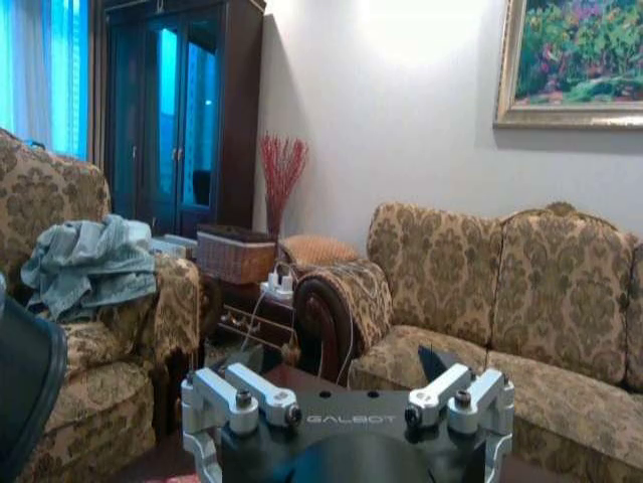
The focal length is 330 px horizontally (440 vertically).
how far away is the point at x=556, y=131 from the camera in this shot
Give it in m. A rough figure will do. Leave out the unit. Answer: 1.9
Say the depth of the point at x=519, y=380. Give it in m. A rough figure will do. Leave out the unit. Answer: 1.3
Checking: how far is the point at x=397, y=269 from my camera right now? Give it in m. A rough figure will do. Leave out the unit. Answer: 1.9
the depth at the point at x=333, y=74? Give it in m. A rough figure will do. Leave out the unit. Answer: 2.4
What's the depth of the point at x=375, y=263 in this frame? Give it in m. A rough figure will do. Leave out the unit. Answer: 2.0
